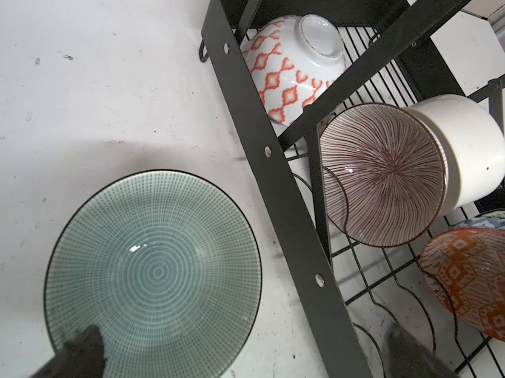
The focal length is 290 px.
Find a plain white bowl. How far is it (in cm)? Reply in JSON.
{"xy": [472, 150], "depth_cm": 23.9}
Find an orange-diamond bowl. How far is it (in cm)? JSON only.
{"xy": [291, 70], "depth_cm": 25.3}
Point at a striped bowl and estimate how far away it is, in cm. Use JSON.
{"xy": [382, 174], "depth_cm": 27.5}
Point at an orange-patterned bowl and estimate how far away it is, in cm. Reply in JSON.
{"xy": [497, 282], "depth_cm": 27.9}
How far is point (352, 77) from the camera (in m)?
0.152
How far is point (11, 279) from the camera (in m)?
0.186
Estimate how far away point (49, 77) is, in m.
0.242
